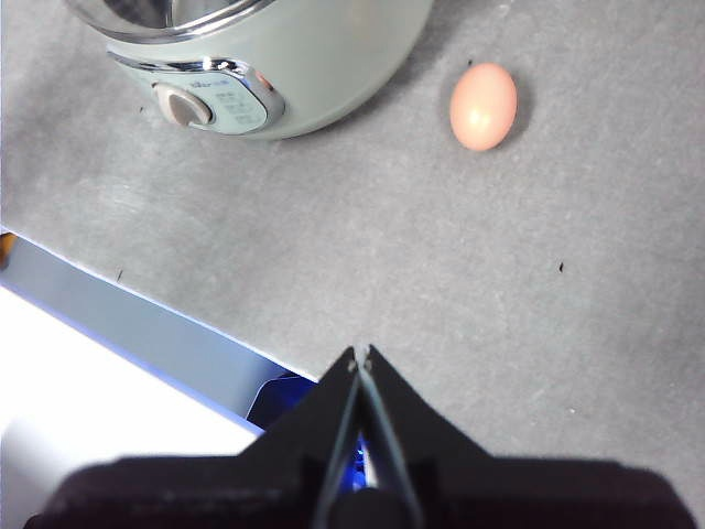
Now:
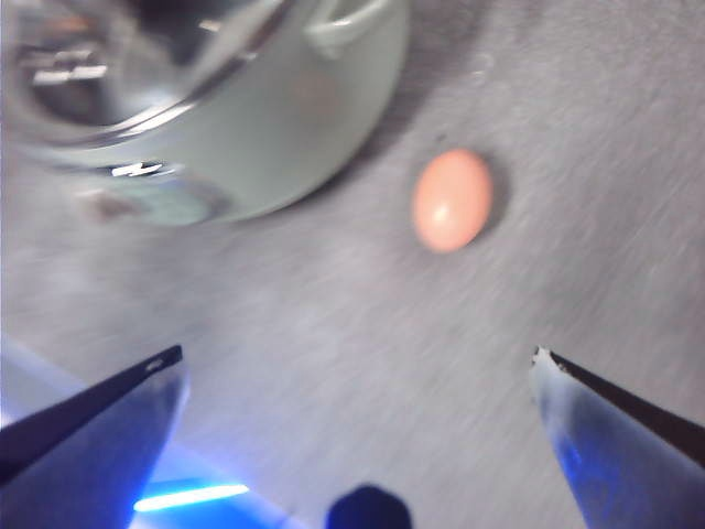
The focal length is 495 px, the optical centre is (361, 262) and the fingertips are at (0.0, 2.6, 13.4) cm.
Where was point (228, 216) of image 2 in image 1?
[282, 126]
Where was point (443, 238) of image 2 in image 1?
[475, 139]
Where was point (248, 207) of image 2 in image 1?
[300, 117]
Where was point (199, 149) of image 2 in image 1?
[266, 47]
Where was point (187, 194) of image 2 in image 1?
[249, 96]
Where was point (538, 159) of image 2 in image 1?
[557, 75]
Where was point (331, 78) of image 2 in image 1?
out of view
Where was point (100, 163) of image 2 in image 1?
[173, 60]
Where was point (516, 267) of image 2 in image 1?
[541, 164]
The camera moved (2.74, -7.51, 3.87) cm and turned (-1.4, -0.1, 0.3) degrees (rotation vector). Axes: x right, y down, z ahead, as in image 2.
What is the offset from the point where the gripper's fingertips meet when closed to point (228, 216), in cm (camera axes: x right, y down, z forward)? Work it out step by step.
In image 1: (282, 126)
Lens distortion: small
Without the rotation = (282, 126) rotated by (1.4, 0.1, -0.3) degrees = (282, 113)
Shift in y = 113 - 216 = -103 px
Pixels from centre = 113 - 262 = -149 px
Depth = (focal length × move down - pixels from centre × move ahead) / shift = (495 × (-7.51) - (-149) × 3.87) / (-103) = (-3717.45 - (-576.63)) / (-103) = -3140.82 / (-103) = 30.5 cm
Right of the camera = (x - centre x) × depth / focal length = (228 - 361) × 30.5 / 495 = -8.2 cm
Down from the camera = (y - centre y) × depth / focal length = (216 - 262) × 30.5 / 495 = -2.8 cm
From the fingertips = (right, down, depth) - fingertips = (-8.2, -2.8, 30.5) - (0.0, 2.6, 13.4) = (-8.2, -5.4, 17.1) cm
Between the fingers? no
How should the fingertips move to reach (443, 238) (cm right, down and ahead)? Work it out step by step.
In image 1: (475, 139)
Lens distortion: small
Without the rotation = (475, 139) rotated by (1.4, 0.1, -0.3) degrees = (476, 125)
Shift in y = 125 - 238 = -113 px
Pixels from centre = 125 - 262 = -137 px
Depth = (focal length × move down - pixels from centre × move ahead) / shift = (495 × (-7.51) - (-137) × 3.87) / (-113) = (-3717.45 - (-530.19)) / (-113) = -3187.26 / (-113) = 28.2 cm
Right of the camera = (x - centre x) × depth / focal length = (443 - 361) × 28.2 / 495 = 4.7 cm
Down from the camera = (y - centre y) × depth / focal length = (238 - 262) × 28.2 / 495 = -1.4 cm
From the fingertips = (right, down, depth) - fingertips = (4.7, -1.4, 28.2) - (0.0, 2.6, 13.4) = (4.7, -4.0, 14.8) cm
Between the fingers? no
